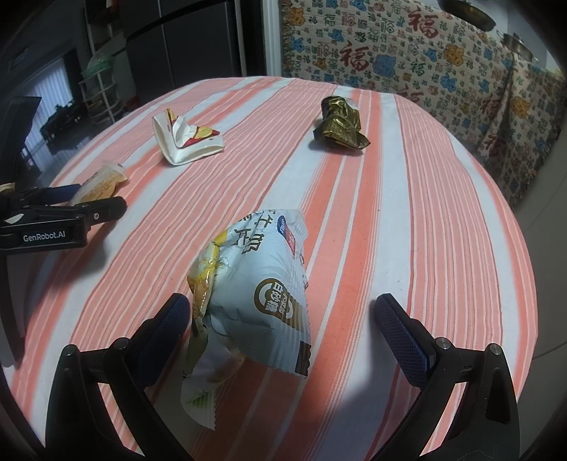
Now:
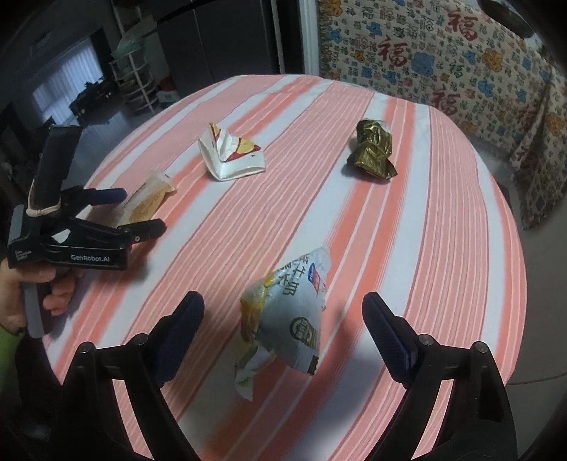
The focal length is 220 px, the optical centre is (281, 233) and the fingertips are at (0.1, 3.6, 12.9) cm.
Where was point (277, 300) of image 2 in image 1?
[234, 267]
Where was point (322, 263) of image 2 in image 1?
[295, 223]
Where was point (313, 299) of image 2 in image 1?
[289, 259]
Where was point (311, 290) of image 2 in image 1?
[284, 246]
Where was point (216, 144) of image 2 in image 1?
[172, 128]
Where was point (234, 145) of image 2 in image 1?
[192, 133]
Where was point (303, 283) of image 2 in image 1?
[271, 234]
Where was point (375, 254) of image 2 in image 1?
[359, 221]
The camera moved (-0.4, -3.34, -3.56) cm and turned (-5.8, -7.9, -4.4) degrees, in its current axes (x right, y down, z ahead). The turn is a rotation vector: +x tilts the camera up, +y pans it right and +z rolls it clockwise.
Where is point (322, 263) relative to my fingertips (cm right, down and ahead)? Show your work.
Match in image 1: (295, 223)
Lens distortion: small
Corrected for the turn = (295, 223) rotated by (5.8, 7.9, 4.4) degrees = (328, 202)
Parallax in y = 202 - 263 = -61 px
Pixels from centre = 202 - 233 = -31 px
Depth = (focal length * move down - pixels from centre * move ahead) / parallax = (220 * (-3.34) - (-31) * (-3.56)) / (-61) = (-734.8 - 110.36) / (-61) = -845.16 / (-61) = 13.9 cm
Right of the camera = (x - centre x) * depth / focal length = (322 - 281) * 13.9 / 220 = 2.6 cm
Down from the camera = (y - centre y) * depth / focal length = (263 - 233) * 13.9 / 220 = 1.9 cm
Offset = (right, down, depth) - fingertips = (2.6, 1.9, 13.9) - (0.1, 3.6, 12.9) = (2.5, -1.7, 1.0) cm
Between the fingers? maybe
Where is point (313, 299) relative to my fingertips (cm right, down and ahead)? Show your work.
Match in image 1: (289, 259)
Lens distortion: small
Corrected for the turn = (289, 259) rotated by (5.8, 7.9, 4.4) degrees = (318, 239)
Parallax in y = 239 - 299 = -60 px
Pixels from centre = 239 - 233 = 6 px
Depth = (focal length * move down - pixels from centre * move ahead) / parallax = (220 * (-3.34) - 6 * (-3.56)) / (-60) = (-734.8 - (-21.36)) / (-60) = -713.44 / (-60) = 11.9 cm
Right of the camera = (x - centre x) * depth / focal length = (313 - 281) * 11.9 / 220 = 1.7 cm
Down from the camera = (y - centre y) * depth / focal length = (299 - 233) * 11.9 / 220 = 3.6 cm
Offset = (right, down, depth) - fingertips = (1.7, 3.6, 11.9) - (0.1, 3.6, 12.9) = (1.6, 0.0, -1.0) cm
Between the fingers? yes
